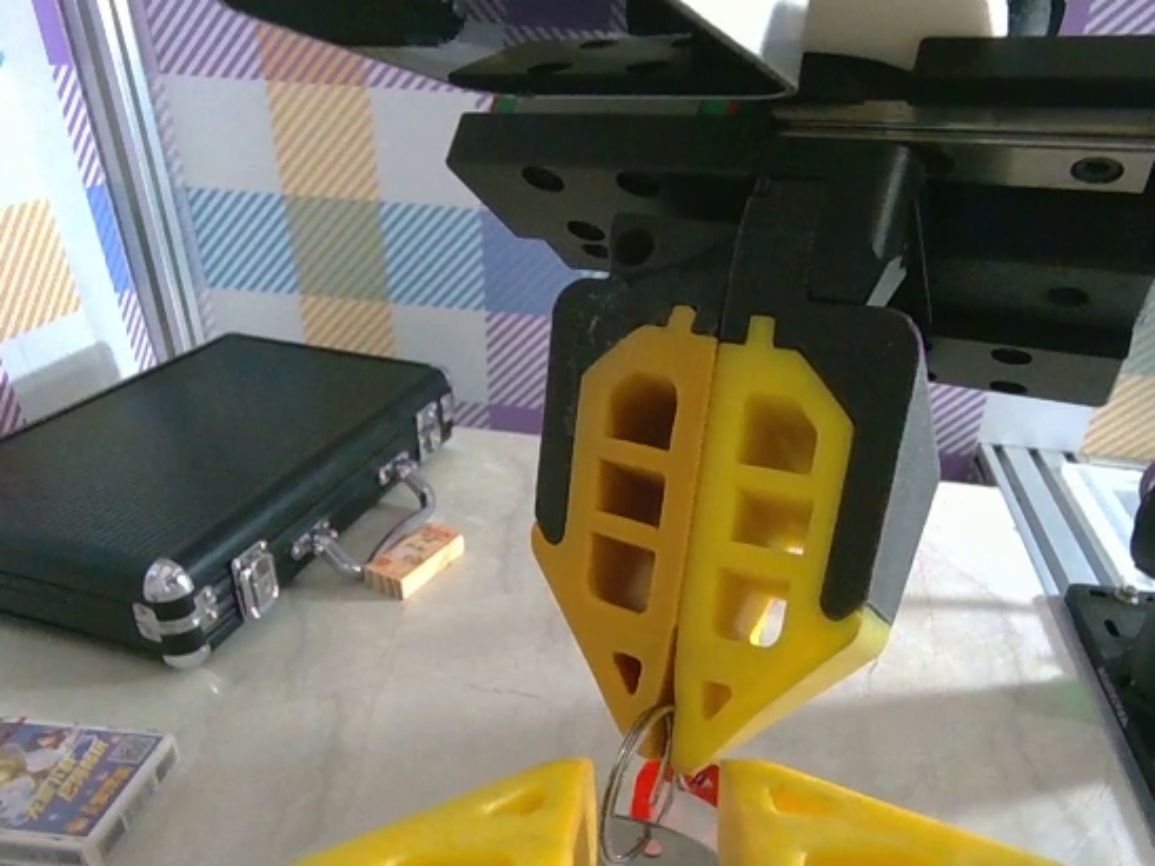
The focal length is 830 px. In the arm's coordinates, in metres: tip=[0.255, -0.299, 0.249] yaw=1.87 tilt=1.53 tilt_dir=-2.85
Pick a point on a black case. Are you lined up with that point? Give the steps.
Black case: pixel (148, 510)
Going straight down, the gripper lands: below the image
Error right in the image ≈ -0.262 m
Error up in the image ≈ 0.317 m
Image right, in the arm's axes = (cos(yaw), sin(yaw)) = (cos(1.87), sin(1.87)) = (-0.295, 0.956)
Image up, in the arm's axes = (-sin(yaw), cos(yaw)) = (-0.956, -0.295)
Move = error right × image right + error up × image up = -0.262 × (-0.295, 0.956) + 0.317 × (-0.956, -0.295) = (-0.226, -0.344) m
New position = tip + move = (0.255, -0.299) + (-0.226, -0.344) = (0.029, -0.643) m
Distance to move = √((-0.226)² + (-0.344)²) = 0.412 m
Lined up (within 0.02 m)? 0.412 ≥ 0.02, so no
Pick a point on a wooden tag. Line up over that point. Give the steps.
Wooden tag: pixel (424, 553)
Going straight down, the gripper lands: below the image
Error right in the image ≈ -0.132 m
Error up in the image ≈ 0.368 m
Image right, in the arm's axes = (cos(yaw), sin(yaw)) = (cos(1.87), sin(1.87)) = (-0.295, 0.956)
Image up, in the arm's axes = (-sin(yaw), cos(yaw)) = (-0.956, -0.295)
Move = error right × image right + error up × image up = -0.132 × (-0.295, 0.956) + 0.368 × (-0.956, -0.295) = (-0.313, -0.235) m
New position = tip + move = (0.255, -0.299) + (-0.313, -0.235) = (-0.058, -0.534) m
Distance to move = √((-0.313)² + (-0.235)²) = 0.391 m
Lined up to begin with (within 0.02 m)? 0.391 ≥ 0.02, so no
